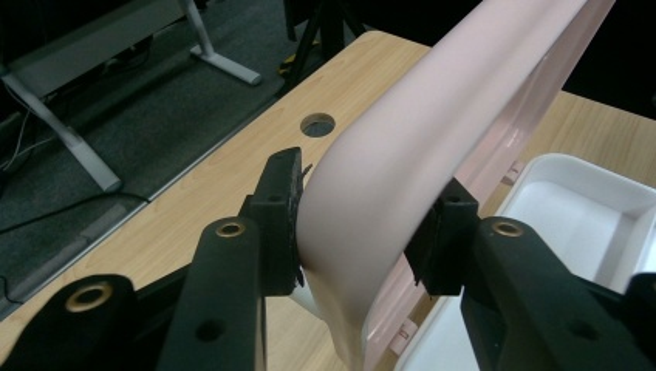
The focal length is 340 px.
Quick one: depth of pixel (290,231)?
Roughly 8.5 cm
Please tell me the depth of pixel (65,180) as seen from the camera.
Roughly 134.3 cm
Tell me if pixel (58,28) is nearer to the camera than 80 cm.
No
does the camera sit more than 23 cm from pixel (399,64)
Yes
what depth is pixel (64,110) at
Roughly 161.0 cm
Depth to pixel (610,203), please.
Roughly 24.4 cm
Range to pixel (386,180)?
Roughly 7.4 cm
